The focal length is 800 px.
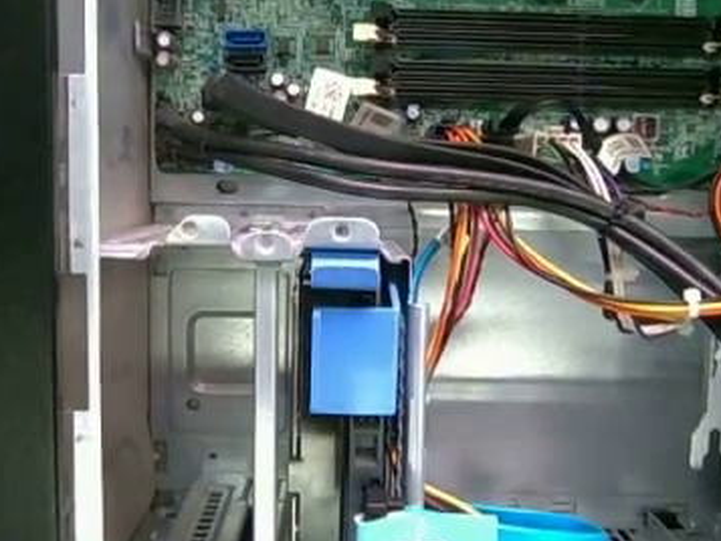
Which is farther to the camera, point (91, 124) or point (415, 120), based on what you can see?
point (415, 120)

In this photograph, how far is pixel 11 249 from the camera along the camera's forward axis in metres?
0.171

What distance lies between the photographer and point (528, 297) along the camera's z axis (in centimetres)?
35.3

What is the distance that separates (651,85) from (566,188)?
8.6 centimetres

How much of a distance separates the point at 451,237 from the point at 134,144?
0.414 ft

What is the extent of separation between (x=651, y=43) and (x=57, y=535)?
0.911 ft

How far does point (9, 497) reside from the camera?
17.7 cm

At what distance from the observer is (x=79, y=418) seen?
0.182 metres

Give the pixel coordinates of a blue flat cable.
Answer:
[505,533]

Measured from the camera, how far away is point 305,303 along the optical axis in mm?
195

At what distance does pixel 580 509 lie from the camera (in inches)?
14.18

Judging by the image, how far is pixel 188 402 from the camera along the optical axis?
34.9 cm

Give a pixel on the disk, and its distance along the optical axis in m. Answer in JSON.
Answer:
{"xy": [354, 346], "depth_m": 0.193}

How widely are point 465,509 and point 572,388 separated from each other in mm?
131

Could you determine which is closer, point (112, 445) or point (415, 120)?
point (112, 445)

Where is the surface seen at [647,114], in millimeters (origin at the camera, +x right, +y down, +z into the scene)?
(117, -64, 328)

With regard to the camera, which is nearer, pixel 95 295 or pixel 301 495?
pixel 95 295

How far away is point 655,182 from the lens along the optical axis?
0.331 meters

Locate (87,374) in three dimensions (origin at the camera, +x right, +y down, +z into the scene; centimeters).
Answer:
(-6.2, 2.4, 18.1)
